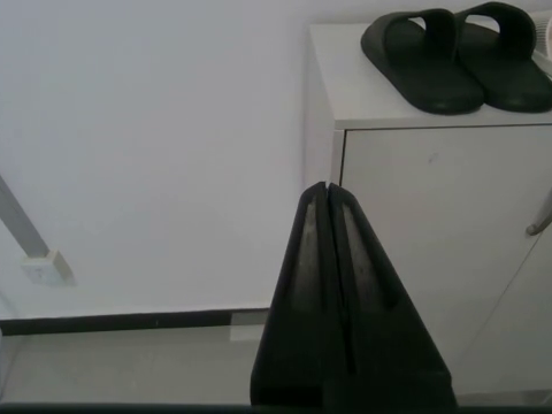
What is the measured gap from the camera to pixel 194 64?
0.483 metres

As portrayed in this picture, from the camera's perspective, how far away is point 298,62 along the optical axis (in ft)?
1.572

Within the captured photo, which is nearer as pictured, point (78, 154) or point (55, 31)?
point (55, 31)

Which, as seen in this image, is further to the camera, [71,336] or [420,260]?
[71,336]

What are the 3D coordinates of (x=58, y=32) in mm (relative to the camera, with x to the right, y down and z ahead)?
(-256, -205, 457)

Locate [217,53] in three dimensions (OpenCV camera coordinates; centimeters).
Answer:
(-7.2, -19.0, 47.4)

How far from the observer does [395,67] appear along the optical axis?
0.307 m

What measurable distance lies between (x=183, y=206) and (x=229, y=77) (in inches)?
9.16

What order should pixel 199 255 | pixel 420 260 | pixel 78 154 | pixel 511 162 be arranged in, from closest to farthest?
pixel 511 162
pixel 420 260
pixel 78 154
pixel 199 255

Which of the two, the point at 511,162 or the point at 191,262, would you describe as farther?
the point at 191,262

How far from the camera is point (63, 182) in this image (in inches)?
23.36

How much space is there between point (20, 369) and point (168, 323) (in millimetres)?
307

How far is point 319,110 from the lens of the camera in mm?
356

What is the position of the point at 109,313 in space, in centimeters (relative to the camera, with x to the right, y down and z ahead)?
(-35.4, 22.7, 81.6)

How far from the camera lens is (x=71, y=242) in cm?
67.6

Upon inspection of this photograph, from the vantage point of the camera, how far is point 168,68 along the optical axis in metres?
0.484

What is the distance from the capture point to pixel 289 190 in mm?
609

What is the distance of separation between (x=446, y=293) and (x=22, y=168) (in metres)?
0.612

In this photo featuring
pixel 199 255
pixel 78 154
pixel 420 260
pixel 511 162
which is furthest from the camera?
pixel 199 255

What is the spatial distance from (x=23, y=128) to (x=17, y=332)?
1.769 ft

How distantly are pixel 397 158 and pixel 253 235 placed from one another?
41.9 cm

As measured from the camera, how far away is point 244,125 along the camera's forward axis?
536mm

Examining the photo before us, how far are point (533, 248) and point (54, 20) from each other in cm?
58.5
